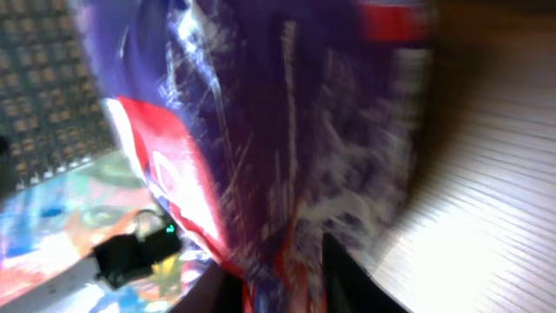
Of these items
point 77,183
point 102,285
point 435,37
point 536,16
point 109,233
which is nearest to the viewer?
point 536,16

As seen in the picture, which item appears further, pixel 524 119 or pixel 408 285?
pixel 408 285

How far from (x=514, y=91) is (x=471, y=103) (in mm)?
14

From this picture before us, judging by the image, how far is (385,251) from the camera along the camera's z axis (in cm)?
16.8

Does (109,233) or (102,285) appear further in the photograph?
(109,233)

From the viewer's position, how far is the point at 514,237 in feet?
0.376

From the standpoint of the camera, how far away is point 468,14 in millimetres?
101

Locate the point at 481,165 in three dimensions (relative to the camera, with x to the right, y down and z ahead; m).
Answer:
(0.084, 0.004, 0.114)

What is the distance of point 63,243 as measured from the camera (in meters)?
0.993

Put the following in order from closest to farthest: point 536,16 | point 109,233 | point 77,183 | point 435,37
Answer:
point 536,16
point 435,37
point 77,183
point 109,233

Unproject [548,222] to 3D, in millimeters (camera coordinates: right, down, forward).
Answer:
(101, 25, 104)

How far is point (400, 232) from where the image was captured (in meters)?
0.160

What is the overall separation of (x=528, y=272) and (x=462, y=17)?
0.106 m

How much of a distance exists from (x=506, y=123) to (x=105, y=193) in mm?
1194

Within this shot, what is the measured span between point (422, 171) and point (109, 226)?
119.8 centimetres

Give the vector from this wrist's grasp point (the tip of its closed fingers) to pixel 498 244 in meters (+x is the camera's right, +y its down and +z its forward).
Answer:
(0.096, 0.004, 0.026)

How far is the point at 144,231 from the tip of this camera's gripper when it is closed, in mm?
558

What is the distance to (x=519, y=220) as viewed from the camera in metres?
0.111

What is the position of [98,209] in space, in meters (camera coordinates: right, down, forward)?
(-0.657, 0.203, 1.039)

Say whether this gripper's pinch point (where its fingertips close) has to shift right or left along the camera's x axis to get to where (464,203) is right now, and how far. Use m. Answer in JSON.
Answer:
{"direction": "right", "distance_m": 0.085}

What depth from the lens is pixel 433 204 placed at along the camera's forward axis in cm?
13.8

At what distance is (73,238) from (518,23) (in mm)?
1269

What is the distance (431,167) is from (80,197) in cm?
117.3

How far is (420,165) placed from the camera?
135 millimetres

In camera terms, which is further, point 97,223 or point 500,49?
point 97,223

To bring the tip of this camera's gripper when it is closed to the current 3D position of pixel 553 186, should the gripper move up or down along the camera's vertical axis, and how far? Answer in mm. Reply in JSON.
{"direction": "up", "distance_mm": 24}

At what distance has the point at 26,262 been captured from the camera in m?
0.947
